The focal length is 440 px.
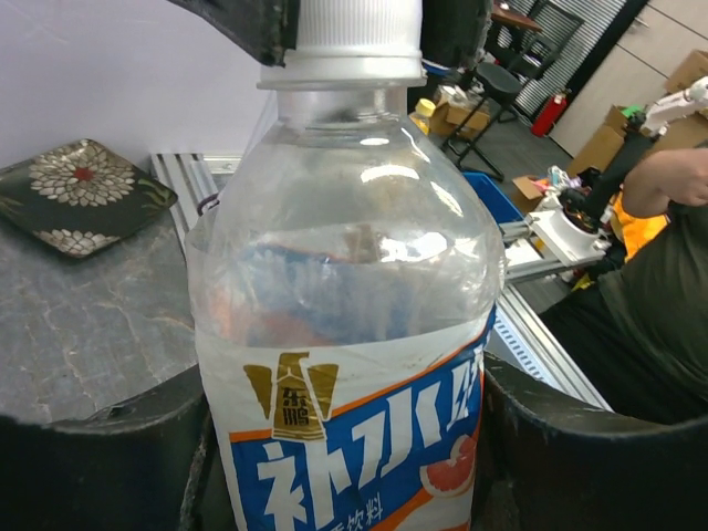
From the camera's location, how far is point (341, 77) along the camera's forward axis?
0.074m

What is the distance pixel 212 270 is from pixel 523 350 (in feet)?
2.531

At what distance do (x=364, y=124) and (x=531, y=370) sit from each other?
2.458ft

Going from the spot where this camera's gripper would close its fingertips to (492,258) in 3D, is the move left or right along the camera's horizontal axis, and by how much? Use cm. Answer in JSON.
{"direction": "right", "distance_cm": 2.6}

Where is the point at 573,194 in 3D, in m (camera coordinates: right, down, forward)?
(0.492, -0.169, 0.996)

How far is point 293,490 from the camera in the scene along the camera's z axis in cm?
7.6

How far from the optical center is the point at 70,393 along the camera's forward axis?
0.460 meters

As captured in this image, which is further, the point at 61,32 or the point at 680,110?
the point at 680,110

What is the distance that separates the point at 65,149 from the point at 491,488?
2.541 ft

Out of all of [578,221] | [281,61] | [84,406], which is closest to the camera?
[281,61]

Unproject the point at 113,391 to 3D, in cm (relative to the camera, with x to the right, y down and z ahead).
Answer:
(-27.5, 13.8, 47.7)

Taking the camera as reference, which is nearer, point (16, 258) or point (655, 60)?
point (16, 258)

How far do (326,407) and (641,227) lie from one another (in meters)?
2.321

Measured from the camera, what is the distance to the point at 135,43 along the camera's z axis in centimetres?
61.1

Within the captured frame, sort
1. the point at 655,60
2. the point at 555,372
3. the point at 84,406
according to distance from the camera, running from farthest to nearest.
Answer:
the point at 655,60 > the point at 555,372 > the point at 84,406

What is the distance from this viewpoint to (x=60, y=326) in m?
0.503

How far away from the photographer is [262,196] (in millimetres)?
78

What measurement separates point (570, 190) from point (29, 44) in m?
1.034

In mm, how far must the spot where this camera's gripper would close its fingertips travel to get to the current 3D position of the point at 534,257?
919

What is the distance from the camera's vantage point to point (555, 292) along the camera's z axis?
2335 millimetres

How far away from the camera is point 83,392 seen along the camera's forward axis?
46.6 centimetres

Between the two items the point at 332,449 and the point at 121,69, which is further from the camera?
the point at 121,69

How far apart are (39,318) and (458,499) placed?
0.572 metres

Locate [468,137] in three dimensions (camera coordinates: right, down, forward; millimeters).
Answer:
(770, -923, 3085)

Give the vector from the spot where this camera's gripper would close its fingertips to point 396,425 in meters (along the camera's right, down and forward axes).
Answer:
(0.008, 0.009, -0.074)

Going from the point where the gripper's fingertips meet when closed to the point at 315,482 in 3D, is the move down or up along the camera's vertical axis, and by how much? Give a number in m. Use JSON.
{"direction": "down", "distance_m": 0.019}

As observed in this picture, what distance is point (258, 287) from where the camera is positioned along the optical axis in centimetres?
7.1
